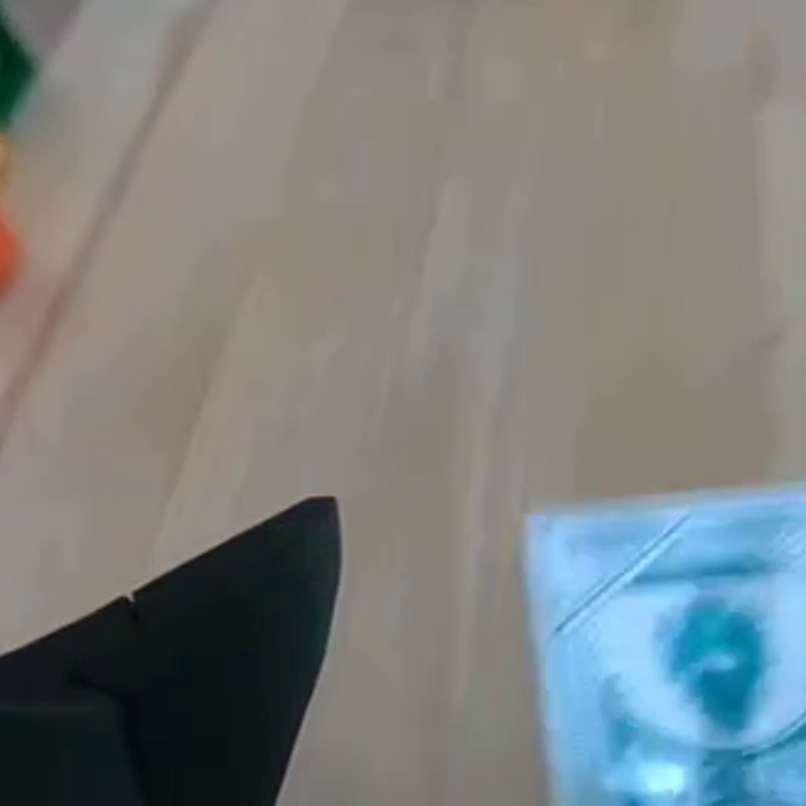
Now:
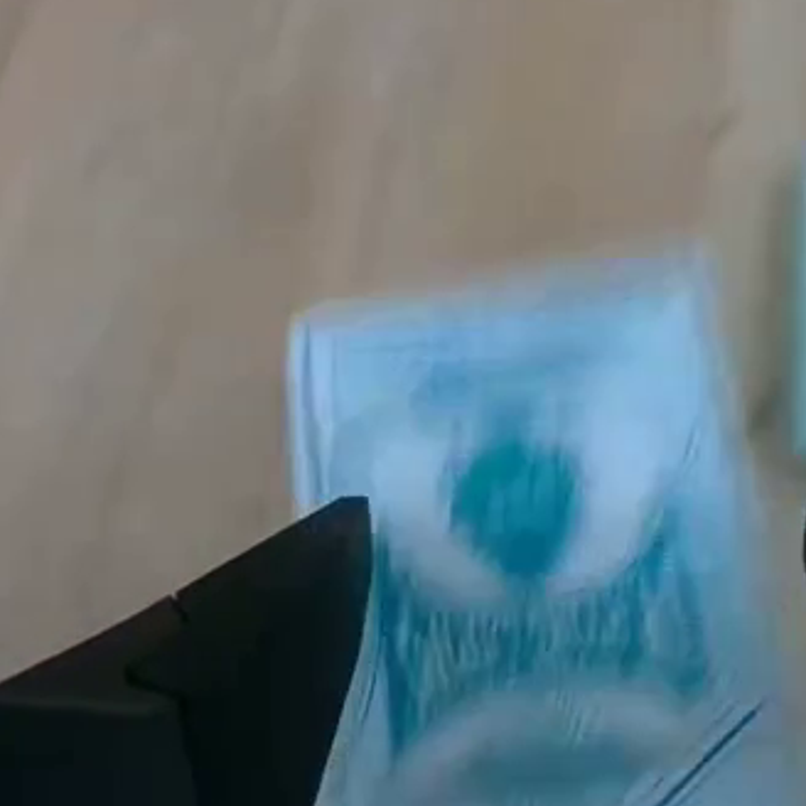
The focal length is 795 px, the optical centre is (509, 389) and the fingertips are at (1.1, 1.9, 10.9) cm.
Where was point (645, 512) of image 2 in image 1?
out of view
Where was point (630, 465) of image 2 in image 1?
[802, 651]
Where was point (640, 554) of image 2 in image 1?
out of view
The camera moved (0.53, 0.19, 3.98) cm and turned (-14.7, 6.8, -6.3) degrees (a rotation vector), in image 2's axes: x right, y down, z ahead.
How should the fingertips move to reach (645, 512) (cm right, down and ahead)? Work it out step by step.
Match in image 1: out of view, so can't triangulate
Depth ≈ 12.0 cm
Right of the camera = (x - centre x) × depth / focal length = (645 - 509) × 12.0 / 795 = 2.1 cm
Down from the camera = (y - centre y) × depth / focal length = (512 - 389) × 12.0 / 795 = 1.9 cm
Offset = (right, down, depth) - fingertips = (2.1, 1.9, 12.0) - (1.1, 1.9, 10.9) = (1.0, 0.0, 1.1) cm
If I closed now, would that point be between the fingertips? maybe
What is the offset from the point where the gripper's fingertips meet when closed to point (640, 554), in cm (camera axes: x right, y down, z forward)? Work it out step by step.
Match in image 1: out of view, so can't triangulate
Depth ≈ 11.8 cm
Right of the camera = (x - centre x) × depth / focal length = (640 - 509) × 11.8 / 795 = 1.9 cm
Down from the camera = (y - centre y) × depth / focal length = (554 - 389) × 11.8 / 795 = 2.4 cm
Offset = (right, down, depth) - fingertips = (1.9, 2.4, 11.8) - (1.1, 1.9, 10.9) = (0.8, 0.5, 0.9) cm
If I closed now, would that point be between the fingertips? maybe
